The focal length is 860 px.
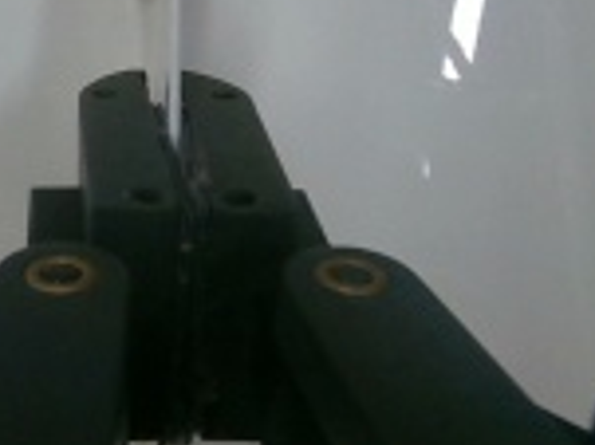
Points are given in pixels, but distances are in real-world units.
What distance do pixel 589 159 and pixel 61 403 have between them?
159mm

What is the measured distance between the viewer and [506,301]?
0.188 meters

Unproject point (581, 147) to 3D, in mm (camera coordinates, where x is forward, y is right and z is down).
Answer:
(198, 58, -16)

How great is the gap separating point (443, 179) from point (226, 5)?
5.8cm

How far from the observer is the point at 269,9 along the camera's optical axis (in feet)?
0.607

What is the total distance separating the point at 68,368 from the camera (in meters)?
0.066

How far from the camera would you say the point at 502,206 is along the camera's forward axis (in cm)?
19.1

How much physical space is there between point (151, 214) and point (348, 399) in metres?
0.028

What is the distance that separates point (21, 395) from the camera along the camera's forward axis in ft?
0.203

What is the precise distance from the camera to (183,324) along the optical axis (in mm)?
89

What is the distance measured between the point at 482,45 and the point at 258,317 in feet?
0.410

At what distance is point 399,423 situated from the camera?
0.216 feet

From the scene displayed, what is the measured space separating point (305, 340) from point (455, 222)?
0.381ft

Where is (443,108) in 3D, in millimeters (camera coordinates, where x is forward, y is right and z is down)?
(192, 30, -25)

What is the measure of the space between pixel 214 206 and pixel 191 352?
0.050ft

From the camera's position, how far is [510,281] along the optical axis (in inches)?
7.44

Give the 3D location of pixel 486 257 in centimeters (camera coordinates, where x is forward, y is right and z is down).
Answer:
(18.9, 3.7, 0.7)

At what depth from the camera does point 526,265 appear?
0.625ft
